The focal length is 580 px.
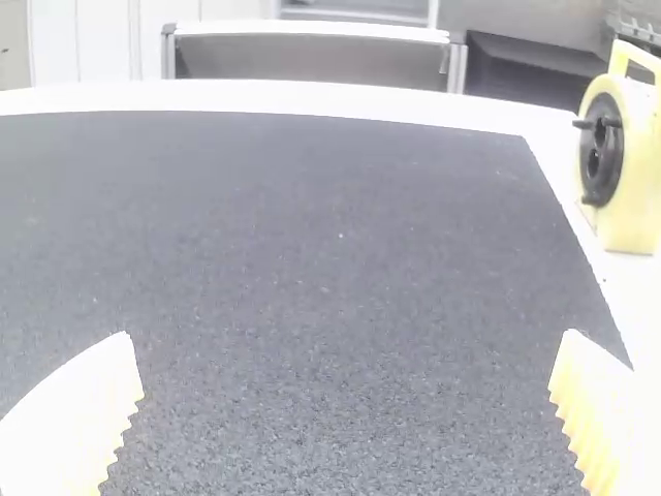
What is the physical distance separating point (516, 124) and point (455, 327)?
2.012 ft

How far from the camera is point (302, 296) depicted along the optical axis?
1.499ft

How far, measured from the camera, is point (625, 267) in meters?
0.557

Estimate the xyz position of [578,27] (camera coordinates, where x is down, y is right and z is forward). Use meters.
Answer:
(-1.751, 1.822, 3.610)

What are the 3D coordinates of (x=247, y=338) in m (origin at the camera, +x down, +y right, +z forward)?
(0.058, -0.066, 0.408)

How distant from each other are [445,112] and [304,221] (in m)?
0.494

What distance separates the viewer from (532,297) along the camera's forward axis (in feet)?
1.546

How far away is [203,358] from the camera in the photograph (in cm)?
38.7

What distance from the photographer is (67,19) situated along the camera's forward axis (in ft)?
11.325

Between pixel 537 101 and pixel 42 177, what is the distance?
2.853m

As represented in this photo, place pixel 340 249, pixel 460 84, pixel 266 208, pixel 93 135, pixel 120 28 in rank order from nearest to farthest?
pixel 340 249 → pixel 266 208 → pixel 93 135 → pixel 460 84 → pixel 120 28

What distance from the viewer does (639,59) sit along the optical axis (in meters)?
0.538

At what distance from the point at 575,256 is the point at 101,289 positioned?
0.451 meters

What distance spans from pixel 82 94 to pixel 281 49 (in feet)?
1.879

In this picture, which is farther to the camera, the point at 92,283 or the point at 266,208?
the point at 266,208

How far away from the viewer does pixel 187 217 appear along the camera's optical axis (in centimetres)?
56.0

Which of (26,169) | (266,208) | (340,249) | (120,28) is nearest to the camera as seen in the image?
(340,249)

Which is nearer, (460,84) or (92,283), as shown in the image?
(92,283)

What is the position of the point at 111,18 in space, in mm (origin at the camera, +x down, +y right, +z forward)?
(-1727, -1628, 3438)

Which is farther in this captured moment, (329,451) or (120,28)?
(120,28)

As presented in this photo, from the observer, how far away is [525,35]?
373.1cm

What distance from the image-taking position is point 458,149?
0.769 meters

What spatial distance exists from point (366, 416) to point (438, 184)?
14.85 inches
